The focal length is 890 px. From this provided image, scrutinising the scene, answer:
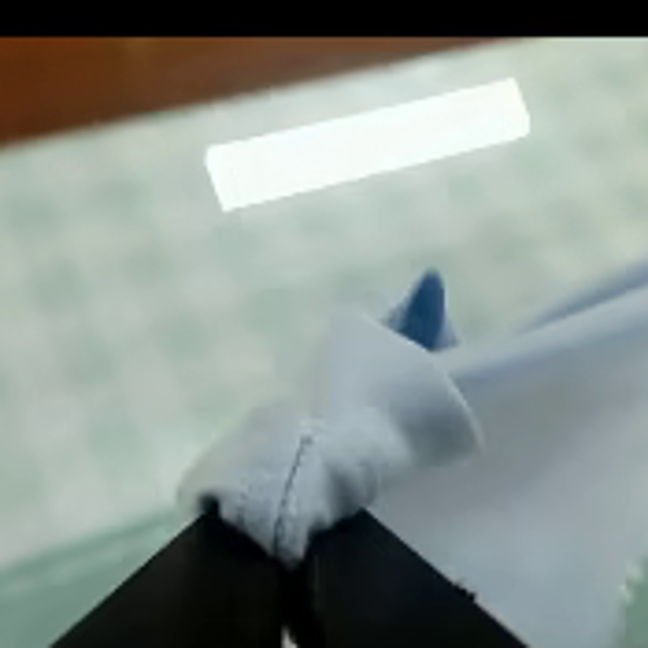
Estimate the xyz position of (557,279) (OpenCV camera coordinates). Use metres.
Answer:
(0.206, -0.039, 0.794)

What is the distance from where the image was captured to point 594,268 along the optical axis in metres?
0.807

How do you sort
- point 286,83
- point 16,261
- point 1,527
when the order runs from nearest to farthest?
point 1,527, point 16,261, point 286,83

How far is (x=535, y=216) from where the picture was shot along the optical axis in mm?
828

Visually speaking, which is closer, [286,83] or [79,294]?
[79,294]

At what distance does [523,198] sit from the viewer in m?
0.837

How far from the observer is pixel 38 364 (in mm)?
665

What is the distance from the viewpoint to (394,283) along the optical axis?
29.99 inches

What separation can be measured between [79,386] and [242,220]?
0.679ft

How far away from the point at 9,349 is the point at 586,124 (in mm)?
593

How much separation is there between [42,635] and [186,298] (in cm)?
27.9

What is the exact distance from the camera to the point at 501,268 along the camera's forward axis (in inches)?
31.10

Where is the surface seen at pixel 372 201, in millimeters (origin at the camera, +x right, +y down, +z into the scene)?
(43, -109, 804)

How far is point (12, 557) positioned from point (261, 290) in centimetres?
28.3

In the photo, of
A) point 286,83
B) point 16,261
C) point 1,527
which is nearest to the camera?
point 1,527

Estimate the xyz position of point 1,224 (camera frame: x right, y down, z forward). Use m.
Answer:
(-0.263, -0.082, 0.724)

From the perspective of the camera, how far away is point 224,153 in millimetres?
804

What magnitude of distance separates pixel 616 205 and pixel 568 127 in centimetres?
9.9

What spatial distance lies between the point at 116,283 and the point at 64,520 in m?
0.199

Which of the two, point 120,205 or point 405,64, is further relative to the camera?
point 405,64

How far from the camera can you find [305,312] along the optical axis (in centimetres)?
73.1

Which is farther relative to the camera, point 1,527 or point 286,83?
point 286,83

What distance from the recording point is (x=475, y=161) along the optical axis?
85.1cm
